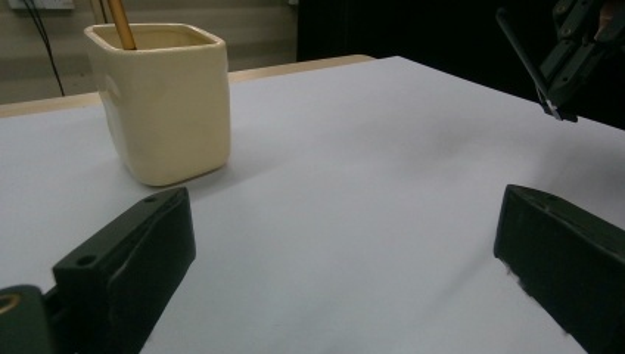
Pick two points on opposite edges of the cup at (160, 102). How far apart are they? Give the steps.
Real size ≈ 9.0 cm
Endpoints: (106, 107), (229, 98)
Size in pixels = √((229 - 106)² + (107 - 98)²) = 123 px
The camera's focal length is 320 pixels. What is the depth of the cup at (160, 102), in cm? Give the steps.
Depth = focal length × real size / size in pixels = 320 × 9.0 / 123 = 23.4 cm
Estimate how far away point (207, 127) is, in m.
0.256
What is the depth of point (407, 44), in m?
1.266
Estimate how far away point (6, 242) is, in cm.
20.4
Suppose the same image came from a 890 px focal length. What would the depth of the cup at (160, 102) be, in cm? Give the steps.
Depth = focal length × real size / size in pixels = 890 × 9.0 / 123 = 65.1 cm
